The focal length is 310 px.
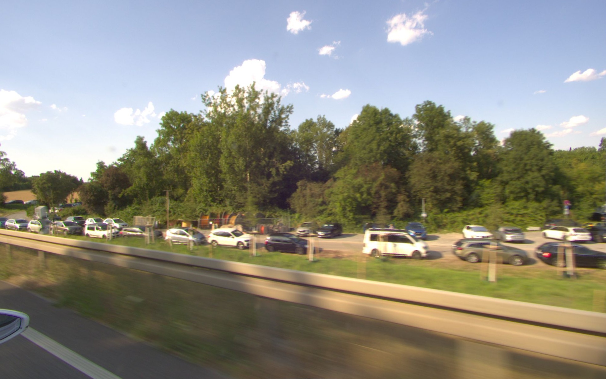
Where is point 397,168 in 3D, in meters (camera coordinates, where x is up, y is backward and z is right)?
(4.16, -50.26, 15.31)

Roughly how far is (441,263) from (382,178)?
61.5ft

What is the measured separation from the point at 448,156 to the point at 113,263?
4601 cm

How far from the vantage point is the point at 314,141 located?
60.3 meters

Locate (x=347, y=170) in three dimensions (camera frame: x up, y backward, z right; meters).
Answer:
(3.63, -47.20, 6.80)

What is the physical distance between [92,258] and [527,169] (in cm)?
4886

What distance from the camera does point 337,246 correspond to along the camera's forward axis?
28.9 meters

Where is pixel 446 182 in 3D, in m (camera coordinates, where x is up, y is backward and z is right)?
(1.65, -40.51, 18.66)

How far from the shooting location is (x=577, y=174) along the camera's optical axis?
1669 inches

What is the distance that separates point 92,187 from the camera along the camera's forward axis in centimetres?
4951

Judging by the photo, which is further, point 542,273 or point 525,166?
point 525,166

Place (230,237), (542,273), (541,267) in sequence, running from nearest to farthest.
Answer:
(542,273)
(541,267)
(230,237)

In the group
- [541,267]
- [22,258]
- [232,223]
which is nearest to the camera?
[22,258]

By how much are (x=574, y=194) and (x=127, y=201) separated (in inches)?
2717

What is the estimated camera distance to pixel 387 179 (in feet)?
130

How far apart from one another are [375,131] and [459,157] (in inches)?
496

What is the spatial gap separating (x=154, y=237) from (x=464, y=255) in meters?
28.6

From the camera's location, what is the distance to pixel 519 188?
40.6 m

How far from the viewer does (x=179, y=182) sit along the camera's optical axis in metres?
55.4

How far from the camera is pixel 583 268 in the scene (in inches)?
820

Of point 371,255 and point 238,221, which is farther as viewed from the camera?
point 238,221

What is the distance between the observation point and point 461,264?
71.8 ft
